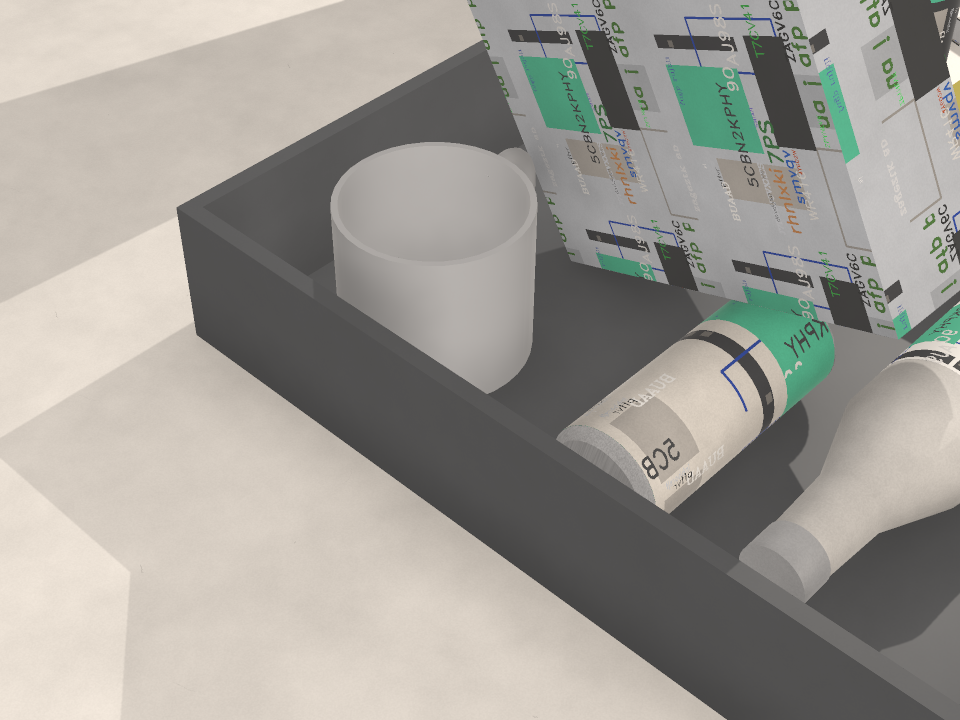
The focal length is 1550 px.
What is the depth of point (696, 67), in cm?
59.9
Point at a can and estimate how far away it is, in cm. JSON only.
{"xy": [703, 400], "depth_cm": 62.5}
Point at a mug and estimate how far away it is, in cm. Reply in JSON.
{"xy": [443, 224], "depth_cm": 73.5}
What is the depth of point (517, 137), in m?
0.84
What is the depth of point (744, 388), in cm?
63.7
